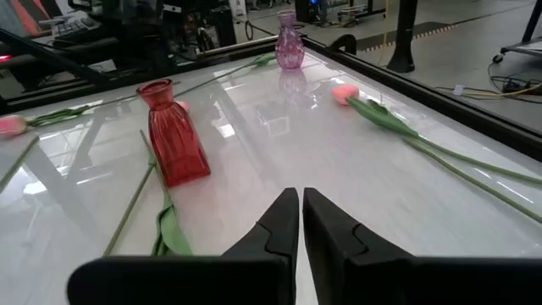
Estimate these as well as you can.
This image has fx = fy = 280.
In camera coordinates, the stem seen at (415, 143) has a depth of 321 millimetres.
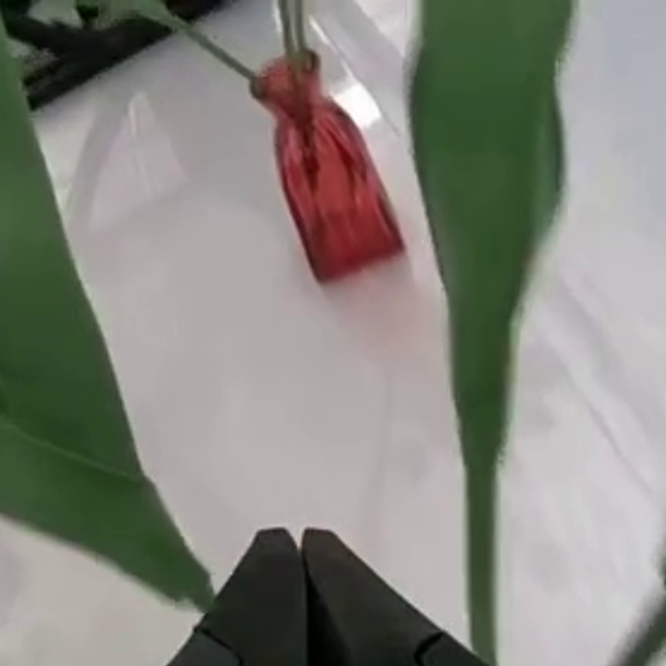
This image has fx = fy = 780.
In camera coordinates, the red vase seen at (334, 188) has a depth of 403 millimetres.
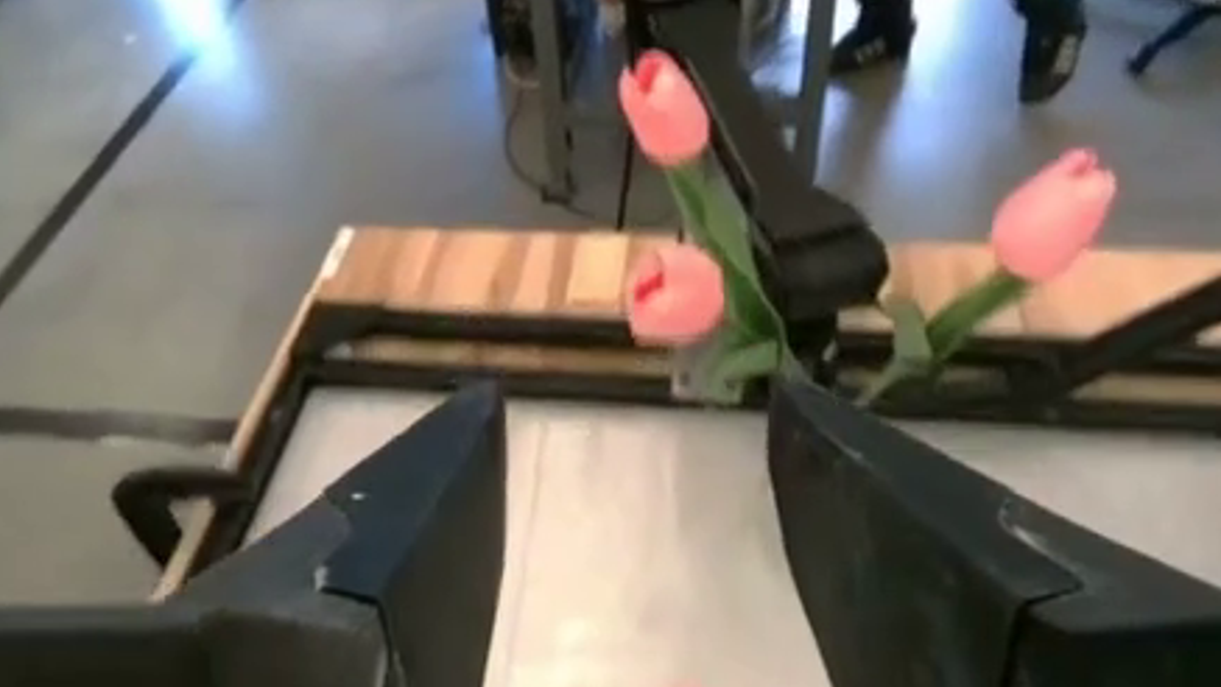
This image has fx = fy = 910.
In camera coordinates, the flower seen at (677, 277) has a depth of 304 millimetres.
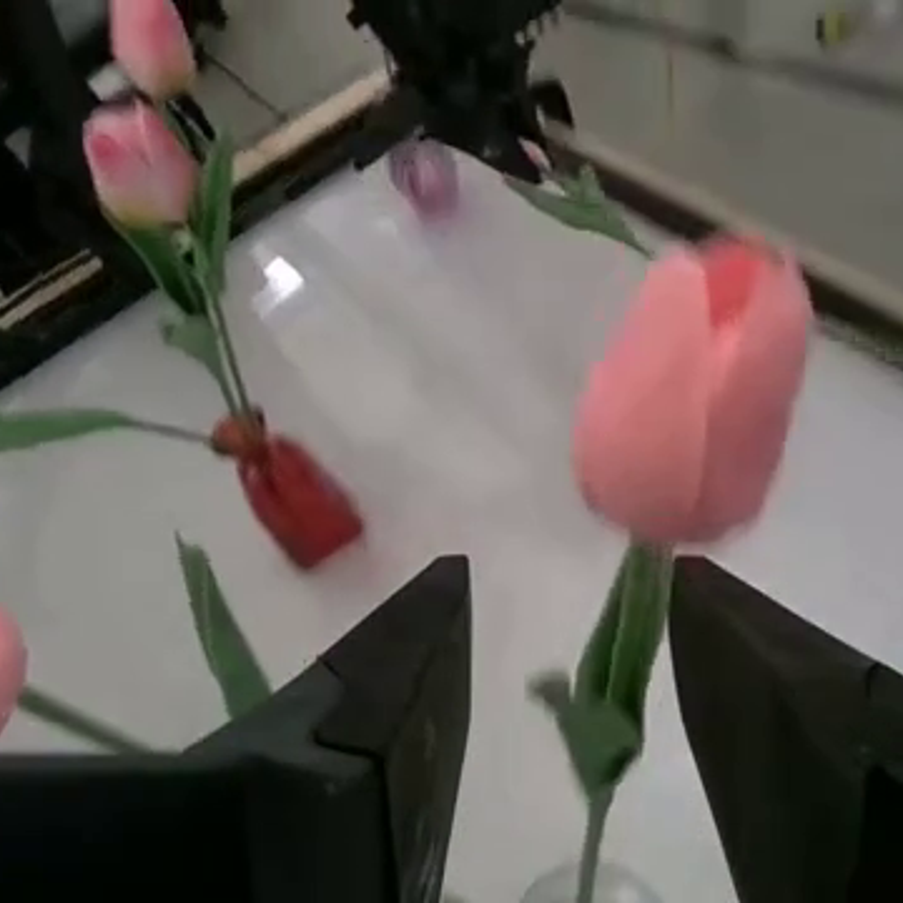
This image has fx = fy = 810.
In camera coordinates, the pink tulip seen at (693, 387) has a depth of 107 millimetres.
